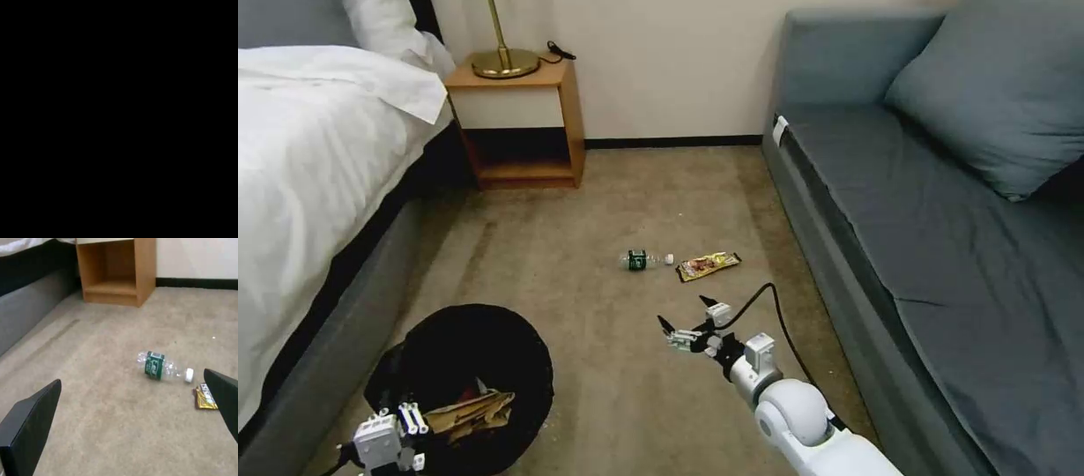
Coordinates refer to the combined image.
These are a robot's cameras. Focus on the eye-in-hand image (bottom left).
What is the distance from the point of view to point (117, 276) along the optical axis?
1332 mm

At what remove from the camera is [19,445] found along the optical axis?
0.262 feet

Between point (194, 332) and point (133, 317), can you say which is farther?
point (133, 317)

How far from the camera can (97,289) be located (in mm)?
1165

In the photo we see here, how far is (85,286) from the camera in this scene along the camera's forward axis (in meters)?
1.184

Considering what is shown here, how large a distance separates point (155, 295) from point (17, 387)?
88.2 cm

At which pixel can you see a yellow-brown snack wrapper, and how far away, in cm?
(206, 398), 50.3 cm

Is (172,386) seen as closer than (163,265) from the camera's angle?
Yes

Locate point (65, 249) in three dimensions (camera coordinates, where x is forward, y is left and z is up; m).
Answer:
(1.129, 0.336, 0.505)

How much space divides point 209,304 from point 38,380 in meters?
0.887

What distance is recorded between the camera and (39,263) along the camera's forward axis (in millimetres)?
971

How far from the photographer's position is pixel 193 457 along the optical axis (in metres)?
0.400

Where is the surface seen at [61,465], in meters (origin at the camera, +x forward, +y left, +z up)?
(0.422, 0.136, -0.193)

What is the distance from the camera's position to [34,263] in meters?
0.941

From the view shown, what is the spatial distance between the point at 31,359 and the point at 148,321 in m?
0.566

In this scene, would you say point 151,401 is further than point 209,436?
Yes

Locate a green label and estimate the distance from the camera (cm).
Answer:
[159, 365], 56.1 cm

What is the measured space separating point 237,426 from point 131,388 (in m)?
0.488

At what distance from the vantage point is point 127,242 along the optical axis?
1242 millimetres
